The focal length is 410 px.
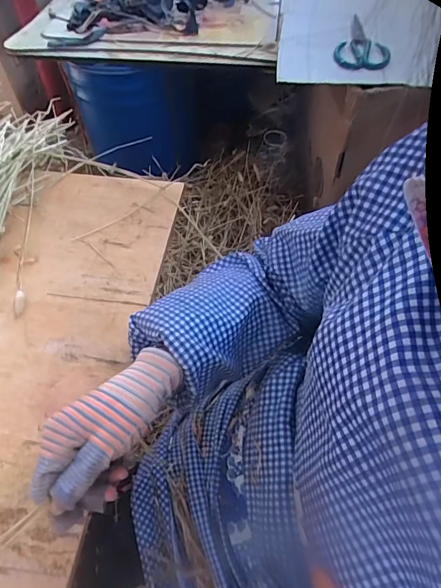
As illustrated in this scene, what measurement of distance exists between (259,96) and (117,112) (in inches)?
28.20

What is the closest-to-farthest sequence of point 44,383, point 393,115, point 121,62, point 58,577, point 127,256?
point 58,577, point 44,383, point 127,256, point 393,115, point 121,62

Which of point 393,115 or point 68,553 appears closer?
point 68,553

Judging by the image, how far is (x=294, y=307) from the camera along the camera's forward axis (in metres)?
0.429

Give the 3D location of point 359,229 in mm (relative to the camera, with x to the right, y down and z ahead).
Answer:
(94, -43, 276)

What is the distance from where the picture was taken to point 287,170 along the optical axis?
4.108ft

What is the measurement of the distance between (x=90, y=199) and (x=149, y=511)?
44.2cm

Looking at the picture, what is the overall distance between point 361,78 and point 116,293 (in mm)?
611

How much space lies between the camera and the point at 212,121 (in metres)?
1.411

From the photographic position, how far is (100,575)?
0.470 m

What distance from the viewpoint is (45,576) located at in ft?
1.165

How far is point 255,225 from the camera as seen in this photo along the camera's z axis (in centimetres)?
103.6

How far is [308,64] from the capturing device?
2.535ft

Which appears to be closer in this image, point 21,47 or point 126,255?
point 126,255

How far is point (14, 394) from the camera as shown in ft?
1.466

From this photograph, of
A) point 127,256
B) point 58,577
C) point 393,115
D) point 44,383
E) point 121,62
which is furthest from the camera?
point 121,62

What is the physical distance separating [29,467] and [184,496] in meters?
0.182

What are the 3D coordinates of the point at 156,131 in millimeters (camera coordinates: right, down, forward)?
(-191, -484, 1219)

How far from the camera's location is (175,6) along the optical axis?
1068mm

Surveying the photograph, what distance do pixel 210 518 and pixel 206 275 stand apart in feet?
0.902

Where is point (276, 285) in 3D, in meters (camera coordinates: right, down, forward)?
(0.060, -0.009, 0.435)

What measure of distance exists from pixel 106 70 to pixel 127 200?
0.578 meters

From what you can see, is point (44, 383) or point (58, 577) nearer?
point (58, 577)
